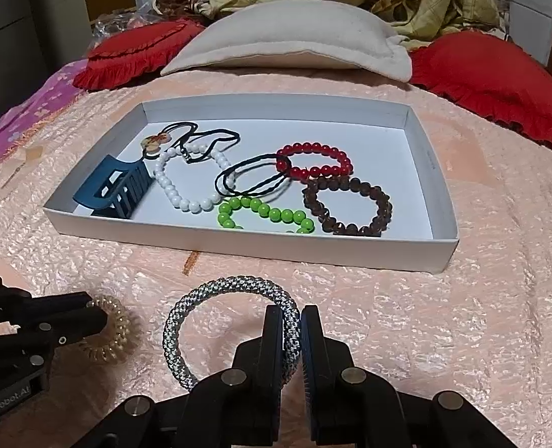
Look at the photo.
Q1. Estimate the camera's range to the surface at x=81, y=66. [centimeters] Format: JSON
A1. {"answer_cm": 74.0}

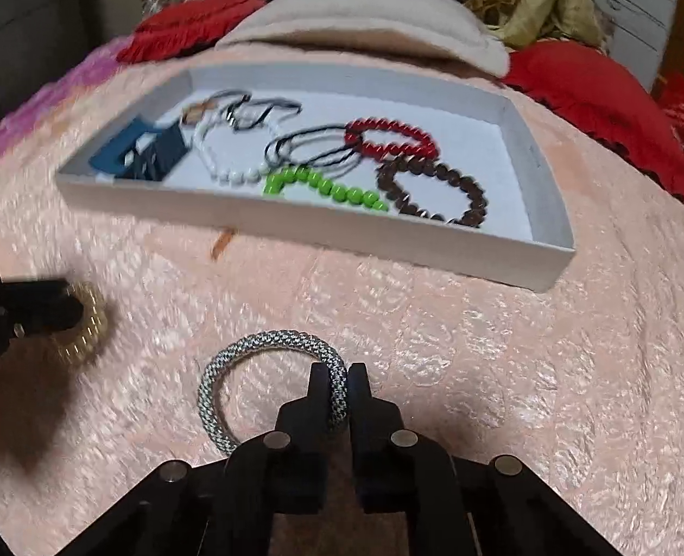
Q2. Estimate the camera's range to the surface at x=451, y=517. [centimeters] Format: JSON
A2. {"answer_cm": 5.1}

